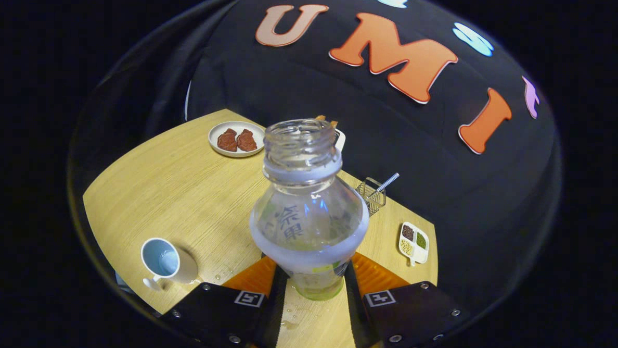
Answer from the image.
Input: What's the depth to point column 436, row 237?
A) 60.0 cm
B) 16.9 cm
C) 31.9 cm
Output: A)
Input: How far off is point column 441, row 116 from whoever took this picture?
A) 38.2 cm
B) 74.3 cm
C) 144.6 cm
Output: A)
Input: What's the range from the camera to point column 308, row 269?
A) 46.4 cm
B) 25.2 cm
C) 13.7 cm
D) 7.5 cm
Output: D)
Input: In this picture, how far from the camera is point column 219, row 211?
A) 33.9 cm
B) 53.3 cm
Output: A)
